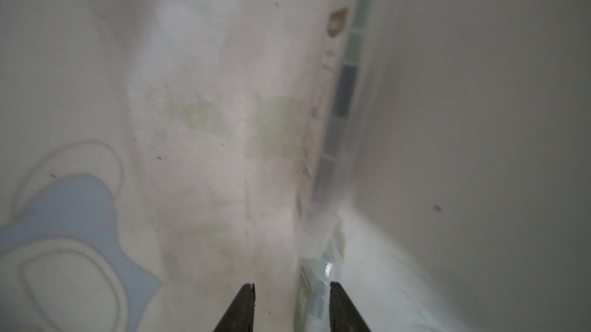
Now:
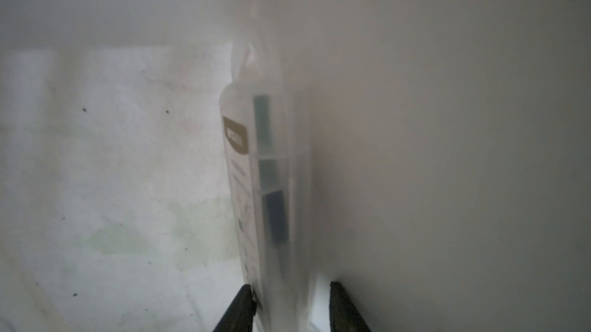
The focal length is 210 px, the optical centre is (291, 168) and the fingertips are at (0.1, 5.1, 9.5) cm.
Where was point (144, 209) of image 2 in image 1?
[233, 92]
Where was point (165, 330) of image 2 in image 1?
[218, 208]
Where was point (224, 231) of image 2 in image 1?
[287, 131]
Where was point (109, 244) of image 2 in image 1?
[196, 119]
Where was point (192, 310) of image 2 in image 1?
[245, 195]
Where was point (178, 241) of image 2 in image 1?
[251, 129]
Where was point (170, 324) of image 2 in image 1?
[224, 204]
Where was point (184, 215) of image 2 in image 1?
[262, 107]
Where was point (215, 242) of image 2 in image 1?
[278, 139]
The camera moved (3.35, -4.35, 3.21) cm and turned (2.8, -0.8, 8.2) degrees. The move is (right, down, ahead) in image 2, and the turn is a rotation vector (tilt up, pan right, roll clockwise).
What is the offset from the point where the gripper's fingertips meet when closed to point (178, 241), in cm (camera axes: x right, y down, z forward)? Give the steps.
In image 1: (251, 129)
Lens distortion: small, but non-square pixels can throw off triangulation
Estimated depth ≈ 10.7 cm
Right of the camera ≈ -5.7 cm
Down from the camera ≈ 3.4 cm
Offset = (right, down, depth) - fingertips = (-5.7, 3.4, 10.7) - (0.1, 5.1, 9.5) = (-5.8, -1.7, 1.2) cm
Between the fingers? no
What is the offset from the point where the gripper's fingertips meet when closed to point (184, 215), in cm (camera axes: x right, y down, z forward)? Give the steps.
In image 1: (262, 107)
Lens distortion: small, but non-square pixels can throw off triangulation
Estimated depth ≈ 10.4 cm
Right of the camera = (x - centre x) · depth / focal length = (184 - 291) · 10.4 / 210 = -5.3 cm
Down from the camera = (y - centre y) · depth / focal length = (215 - 168) · 10.4 / 210 = 2.3 cm
Offset = (right, down, depth) - fingertips = (-5.3, 2.3, 10.4) - (0.1, 5.1, 9.5) = (-5.4, -2.8, 0.9) cm
Between the fingers? no
